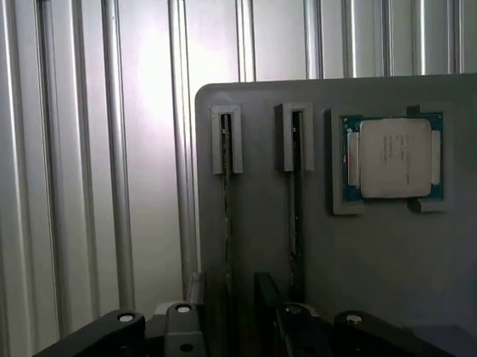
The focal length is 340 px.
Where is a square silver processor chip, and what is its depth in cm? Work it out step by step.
Location: (392, 158)
Edge pixels: (395, 118), (395, 198)
Span in pixels = 198 - 118 = 80 px
Physical span ~ 4.2 cm
Distance from the camera = focal length * physical span / span in pixels = 340 * 4.2 / 80 = 17.9 cm
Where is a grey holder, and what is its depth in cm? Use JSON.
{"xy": [375, 264], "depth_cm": 19.1}
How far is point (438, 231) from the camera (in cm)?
18.9
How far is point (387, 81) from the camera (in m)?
0.187
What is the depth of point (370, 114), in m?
0.184
